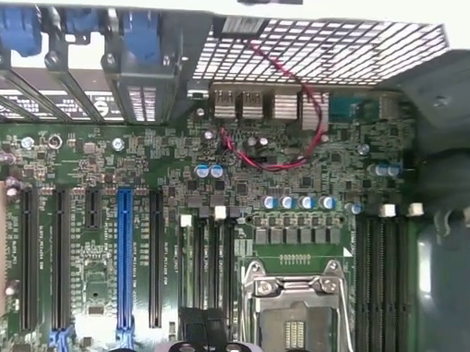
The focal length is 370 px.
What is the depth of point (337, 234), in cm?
24.9
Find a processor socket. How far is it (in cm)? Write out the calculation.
Location: (289, 311)
Edges: (241, 315), (347, 314)
Size in the image = √((347 - 241)² + (315 - 314)²) = 106 px
True size ≈ 7.5 cm
Distance from the camera = focal length · true size / size in the image = 370 · 7.5 / 106 = 26.2 cm
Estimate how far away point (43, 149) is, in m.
0.239
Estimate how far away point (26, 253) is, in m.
0.235
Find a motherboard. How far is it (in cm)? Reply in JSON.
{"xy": [88, 231], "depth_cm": 24.0}
